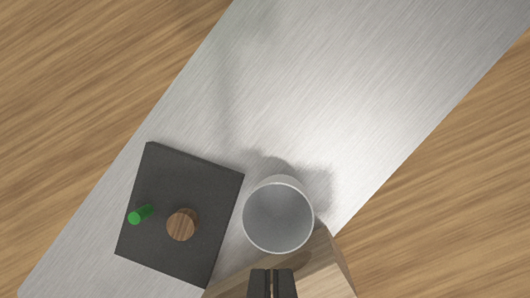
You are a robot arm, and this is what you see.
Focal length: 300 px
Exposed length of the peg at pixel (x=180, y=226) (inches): 0.6
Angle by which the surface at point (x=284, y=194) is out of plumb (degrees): 90
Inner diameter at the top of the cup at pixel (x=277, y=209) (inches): 2.2
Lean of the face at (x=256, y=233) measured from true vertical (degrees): 2
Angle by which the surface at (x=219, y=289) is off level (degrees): 89
